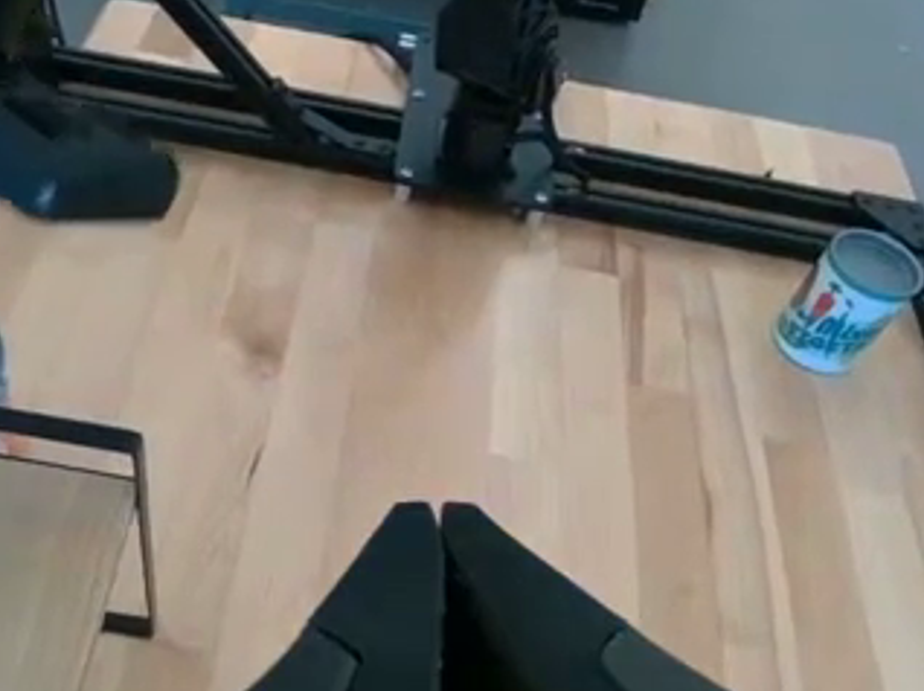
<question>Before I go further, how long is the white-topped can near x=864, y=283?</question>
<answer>about 10.6 centimeters</answer>
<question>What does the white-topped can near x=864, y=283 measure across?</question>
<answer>about 6.0 centimeters</answer>
